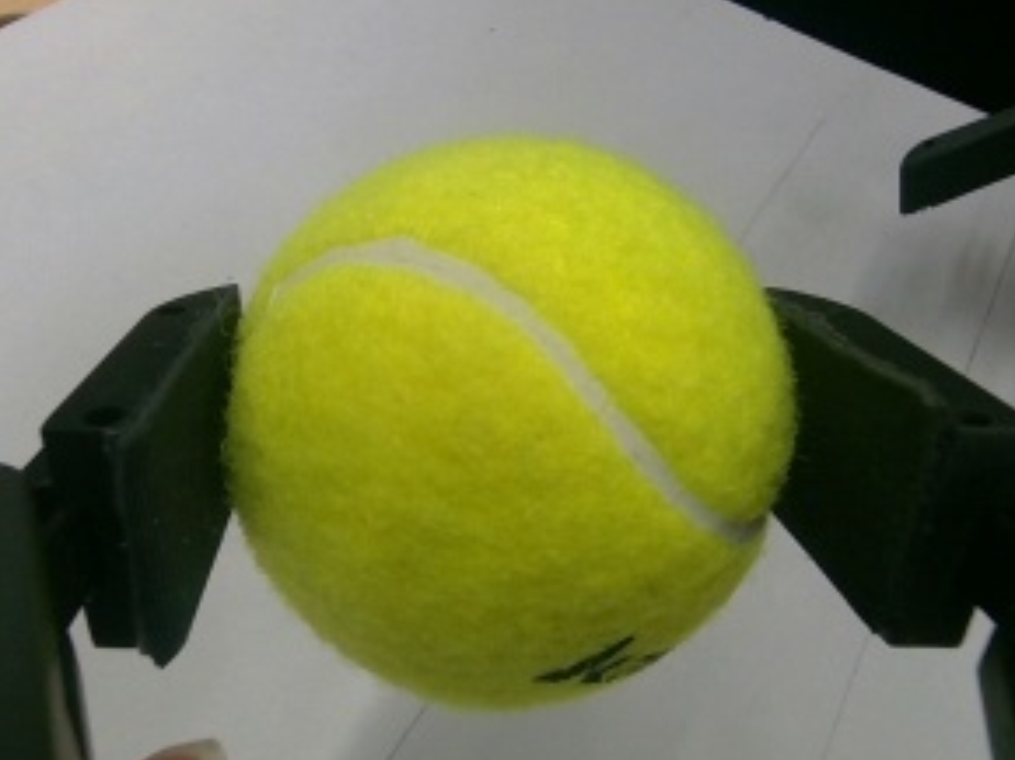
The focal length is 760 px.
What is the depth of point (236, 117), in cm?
30.3
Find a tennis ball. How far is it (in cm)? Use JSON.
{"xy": [512, 408], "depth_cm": 7.6}
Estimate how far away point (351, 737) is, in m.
0.184
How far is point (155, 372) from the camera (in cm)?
8.5
